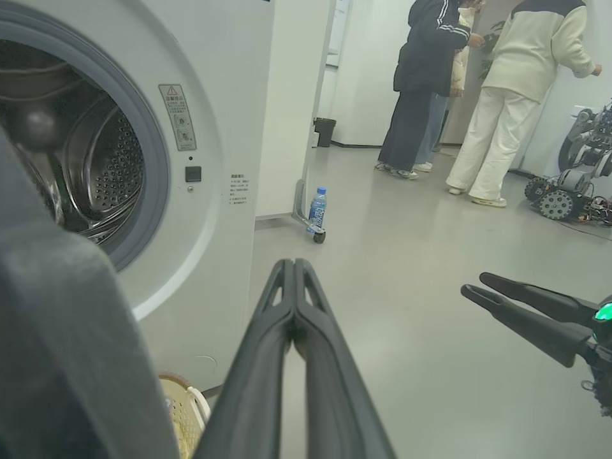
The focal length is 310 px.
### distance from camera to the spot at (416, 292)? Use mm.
1077 mm

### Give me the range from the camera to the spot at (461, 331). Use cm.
92.4 cm

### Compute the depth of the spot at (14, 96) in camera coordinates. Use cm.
27.8 cm

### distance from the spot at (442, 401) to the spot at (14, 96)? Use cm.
88.3 cm

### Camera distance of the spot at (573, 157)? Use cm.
274.1 cm

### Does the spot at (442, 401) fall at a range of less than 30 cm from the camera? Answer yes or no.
No

